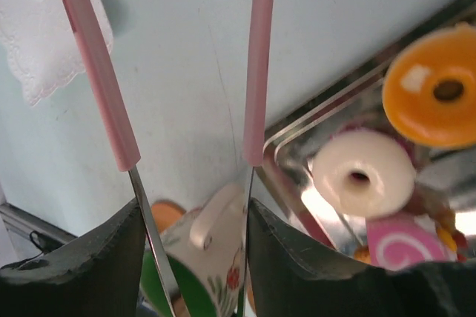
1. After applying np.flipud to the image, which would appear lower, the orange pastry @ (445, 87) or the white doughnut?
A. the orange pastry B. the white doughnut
A
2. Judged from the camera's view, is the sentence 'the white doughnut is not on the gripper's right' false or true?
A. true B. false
B
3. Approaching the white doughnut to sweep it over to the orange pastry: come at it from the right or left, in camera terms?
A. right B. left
B
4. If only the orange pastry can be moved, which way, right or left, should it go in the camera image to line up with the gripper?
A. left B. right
A
